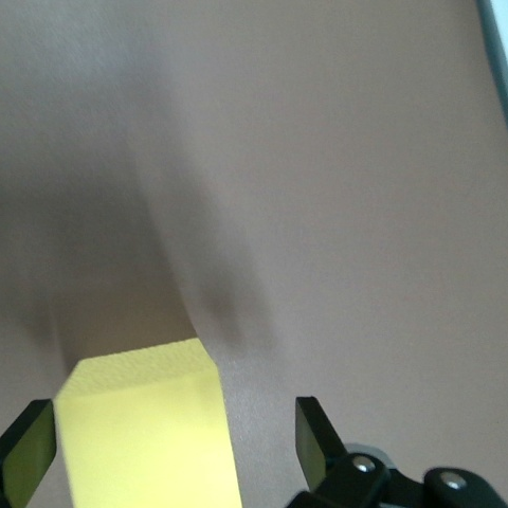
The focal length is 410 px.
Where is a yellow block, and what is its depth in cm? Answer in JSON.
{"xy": [143, 428], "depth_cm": 15.2}
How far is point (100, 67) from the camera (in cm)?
20.9
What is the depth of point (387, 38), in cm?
23.3
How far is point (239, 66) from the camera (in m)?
0.220
